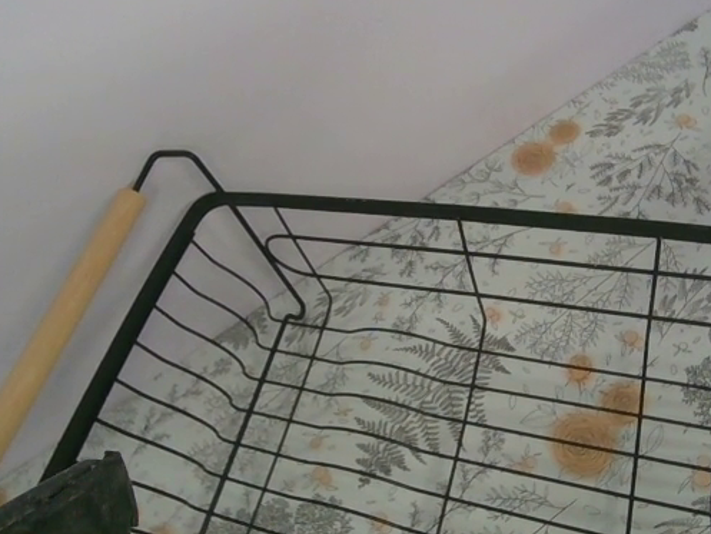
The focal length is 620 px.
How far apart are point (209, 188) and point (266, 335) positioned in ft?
0.511

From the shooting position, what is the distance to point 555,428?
1.412 ft

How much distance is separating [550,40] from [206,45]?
0.297m

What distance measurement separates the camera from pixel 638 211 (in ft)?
1.634

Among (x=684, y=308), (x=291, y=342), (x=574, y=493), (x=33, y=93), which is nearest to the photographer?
(x=33, y=93)

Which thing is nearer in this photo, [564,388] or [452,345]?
[564,388]

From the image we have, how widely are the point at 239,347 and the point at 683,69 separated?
486 mm

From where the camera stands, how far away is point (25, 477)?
0.563 m

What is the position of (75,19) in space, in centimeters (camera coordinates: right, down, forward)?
(-15.1, -13.4, 34.7)

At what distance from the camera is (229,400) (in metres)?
0.519

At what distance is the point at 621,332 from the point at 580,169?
0.533ft

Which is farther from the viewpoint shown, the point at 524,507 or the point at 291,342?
the point at 291,342

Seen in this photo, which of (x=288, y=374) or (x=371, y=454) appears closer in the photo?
(x=371, y=454)

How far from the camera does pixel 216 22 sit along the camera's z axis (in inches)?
15.10

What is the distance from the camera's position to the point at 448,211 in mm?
376

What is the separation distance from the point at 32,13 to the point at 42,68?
31mm

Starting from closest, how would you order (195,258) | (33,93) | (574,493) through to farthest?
(33,93), (574,493), (195,258)

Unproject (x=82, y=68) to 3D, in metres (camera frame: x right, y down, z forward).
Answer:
(-0.156, -0.114, 0.367)

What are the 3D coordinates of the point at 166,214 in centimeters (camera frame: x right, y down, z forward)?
(-13.5, -3.8, 46.0)

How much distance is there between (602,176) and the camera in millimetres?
527

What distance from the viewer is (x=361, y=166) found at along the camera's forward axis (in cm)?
51.9

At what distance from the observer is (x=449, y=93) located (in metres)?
0.511

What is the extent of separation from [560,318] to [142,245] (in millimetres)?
321
